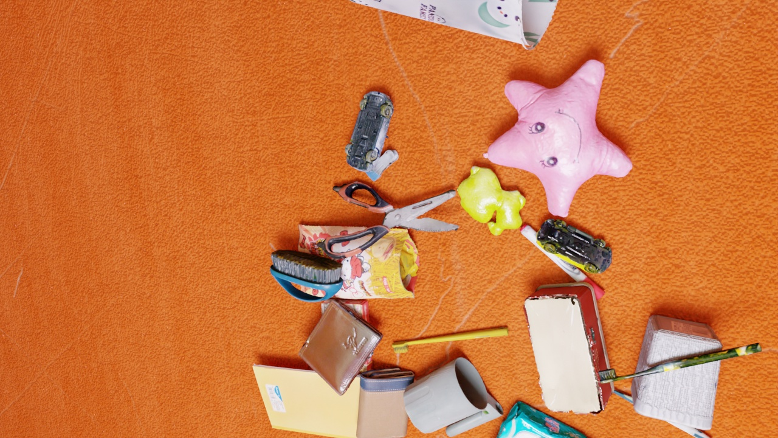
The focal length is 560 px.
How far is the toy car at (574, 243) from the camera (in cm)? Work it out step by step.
Endpoints: (540, 228), (610, 263)
Real size ≈ 10.9 cm
Size in pixels = √((610 - 540)² + (263 - 228)²) = 78 px
Distance = focal length × real size / size in pixels = 560 × 10.9 / 78 = 78.3 cm
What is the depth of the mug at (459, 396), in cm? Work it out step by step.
Endpoints: (412, 424), (484, 384)
Real size ≈ 12.7 cm
Size in pixels = √((484 - 412)² + (424 - 384)²) = 82 px
Distance = focal length × real size / size in pixels = 560 × 12.7 / 82 = 86.7 cm
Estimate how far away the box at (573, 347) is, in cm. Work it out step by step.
Endpoints: (556, 284), (582, 413)
Real size ≈ 18.2 cm
Size in pixels = √((582 - 556)² + (413 - 284)²) = 132 px
Distance = focal length × real size / size in pixels = 560 × 18.2 / 132 = 77.2 cm
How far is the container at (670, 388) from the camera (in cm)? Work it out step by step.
Endpoints: (687, 320), (669, 422)
Real size ≈ 13.4 cm
Size in pixels = √((687 - 669)² + (422 - 320)²) = 104 px
Distance = focal length × real size / size in pixels = 560 × 13.4 / 104 = 72.2 cm
